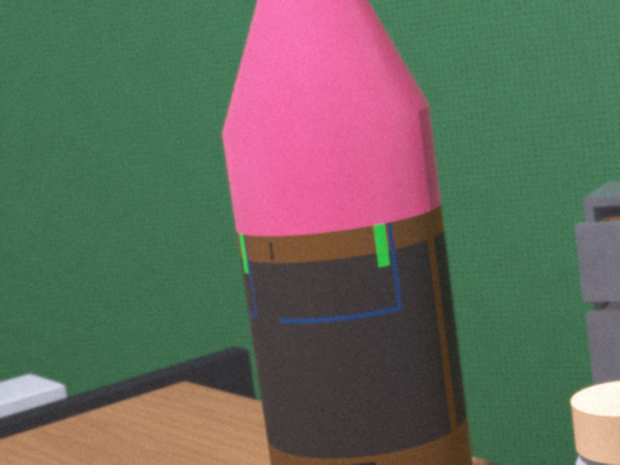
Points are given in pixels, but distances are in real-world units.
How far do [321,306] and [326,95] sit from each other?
72 millimetres

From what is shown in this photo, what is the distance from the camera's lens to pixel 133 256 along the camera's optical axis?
325.5cm

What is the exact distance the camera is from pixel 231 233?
310.1 cm

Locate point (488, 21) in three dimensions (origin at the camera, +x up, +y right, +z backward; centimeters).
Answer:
(47.1, 40.0, -268.7)

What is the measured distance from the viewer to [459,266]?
2.83 meters

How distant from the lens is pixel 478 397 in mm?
2877

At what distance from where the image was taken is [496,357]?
2.84 metres

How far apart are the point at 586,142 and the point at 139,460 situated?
2.12 m

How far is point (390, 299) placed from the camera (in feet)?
1.35

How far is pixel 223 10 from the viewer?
2.98m

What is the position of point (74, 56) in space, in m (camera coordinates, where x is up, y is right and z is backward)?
(0.471, -0.631, -3.215)

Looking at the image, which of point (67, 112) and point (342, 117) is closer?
point (342, 117)

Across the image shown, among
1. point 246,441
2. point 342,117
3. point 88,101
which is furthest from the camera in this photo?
point 88,101

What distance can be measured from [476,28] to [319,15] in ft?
7.72

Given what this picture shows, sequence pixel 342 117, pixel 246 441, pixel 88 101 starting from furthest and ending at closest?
pixel 88 101 > pixel 246 441 > pixel 342 117

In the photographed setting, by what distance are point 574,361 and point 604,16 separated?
2.555 feet

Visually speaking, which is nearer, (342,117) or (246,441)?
(342,117)

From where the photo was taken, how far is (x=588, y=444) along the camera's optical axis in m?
0.31

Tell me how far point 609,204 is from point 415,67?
750mm

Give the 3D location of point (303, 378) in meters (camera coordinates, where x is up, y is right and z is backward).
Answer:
(-0.051, -0.002, -0.419)

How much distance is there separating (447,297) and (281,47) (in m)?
0.11

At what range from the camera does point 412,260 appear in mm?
415

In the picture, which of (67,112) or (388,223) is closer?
(388,223)
